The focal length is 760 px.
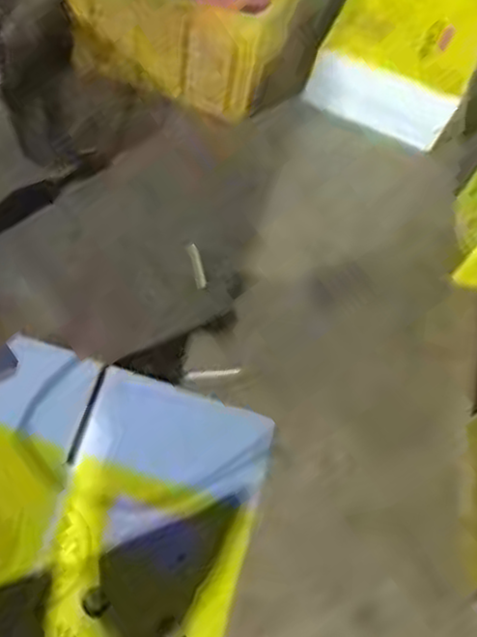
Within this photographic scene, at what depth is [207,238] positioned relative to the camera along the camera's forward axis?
4.706ft

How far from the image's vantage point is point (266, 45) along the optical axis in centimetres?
140.5

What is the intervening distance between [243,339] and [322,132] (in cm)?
43.5

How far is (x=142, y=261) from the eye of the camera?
142.5cm

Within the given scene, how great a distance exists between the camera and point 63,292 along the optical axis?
55.04 inches

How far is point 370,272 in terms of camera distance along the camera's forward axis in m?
1.410

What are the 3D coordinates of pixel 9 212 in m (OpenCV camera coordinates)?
(-0.445, -0.205, 1.422)

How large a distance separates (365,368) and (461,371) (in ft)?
0.540

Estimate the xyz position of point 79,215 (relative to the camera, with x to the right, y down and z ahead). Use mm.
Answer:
(-310, -202, 1443)

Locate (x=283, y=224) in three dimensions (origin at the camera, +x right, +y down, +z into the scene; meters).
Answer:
(0.082, -0.178, 1.419)

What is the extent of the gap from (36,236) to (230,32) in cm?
53.7

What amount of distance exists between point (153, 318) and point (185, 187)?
26.9 cm

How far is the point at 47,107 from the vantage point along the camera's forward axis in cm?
145.7

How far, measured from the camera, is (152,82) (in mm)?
1464

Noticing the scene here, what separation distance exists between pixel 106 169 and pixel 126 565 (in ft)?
3.063

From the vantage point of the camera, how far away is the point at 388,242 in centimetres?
142.4

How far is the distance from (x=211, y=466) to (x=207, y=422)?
4.0cm

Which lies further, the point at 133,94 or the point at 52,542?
the point at 133,94

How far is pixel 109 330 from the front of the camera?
4.510 feet

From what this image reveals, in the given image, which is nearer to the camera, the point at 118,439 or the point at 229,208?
the point at 118,439

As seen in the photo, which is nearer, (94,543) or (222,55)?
(94,543)
